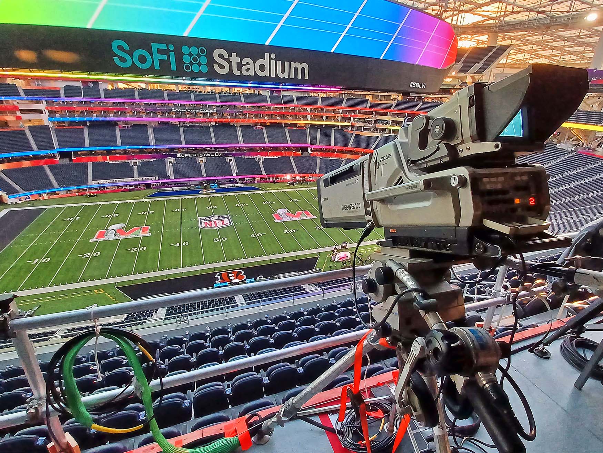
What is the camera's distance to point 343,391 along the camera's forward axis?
229cm

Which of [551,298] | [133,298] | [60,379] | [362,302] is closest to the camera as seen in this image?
[60,379]

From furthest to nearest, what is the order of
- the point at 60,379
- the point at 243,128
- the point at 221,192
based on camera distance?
1. the point at 243,128
2. the point at 221,192
3. the point at 60,379

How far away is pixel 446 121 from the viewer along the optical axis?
57.5 inches

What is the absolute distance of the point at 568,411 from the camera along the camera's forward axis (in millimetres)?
2632

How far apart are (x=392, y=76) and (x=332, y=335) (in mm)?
5026

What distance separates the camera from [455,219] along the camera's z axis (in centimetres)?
141

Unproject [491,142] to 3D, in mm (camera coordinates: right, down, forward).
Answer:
(856, -380, 1306)

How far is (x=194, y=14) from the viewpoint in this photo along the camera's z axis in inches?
92.4

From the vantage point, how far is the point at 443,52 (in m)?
3.97

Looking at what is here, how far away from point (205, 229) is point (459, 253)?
21.5 metres

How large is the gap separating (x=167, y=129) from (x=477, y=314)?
3973 centimetres

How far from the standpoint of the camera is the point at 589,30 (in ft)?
94.7

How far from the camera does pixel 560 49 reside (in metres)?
37.8

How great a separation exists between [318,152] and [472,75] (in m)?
21.8

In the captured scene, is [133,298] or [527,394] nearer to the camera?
[527,394]

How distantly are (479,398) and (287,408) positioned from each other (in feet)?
5.39

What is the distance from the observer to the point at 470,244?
1.37 meters

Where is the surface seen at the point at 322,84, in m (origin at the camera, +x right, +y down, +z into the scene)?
(0.24, -1.59, 3.24)

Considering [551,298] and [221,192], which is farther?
[221,192]

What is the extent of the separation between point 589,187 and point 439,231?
97.0 feet

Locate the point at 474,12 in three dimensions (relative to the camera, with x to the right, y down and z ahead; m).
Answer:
(17.44, -21.51, 29.22)

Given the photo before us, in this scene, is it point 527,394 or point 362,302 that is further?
point 362,302
